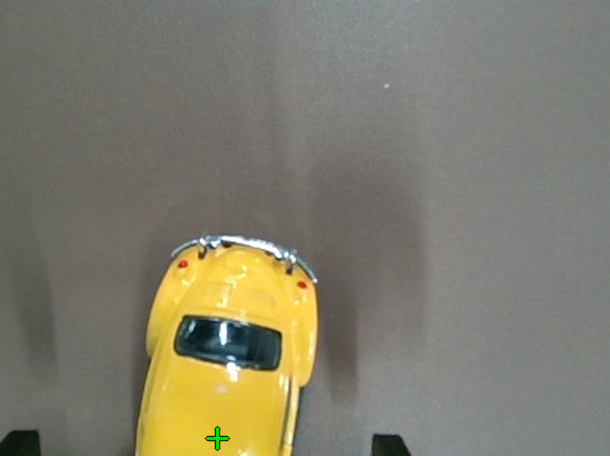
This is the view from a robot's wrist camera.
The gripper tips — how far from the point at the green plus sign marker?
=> 2.0 cm
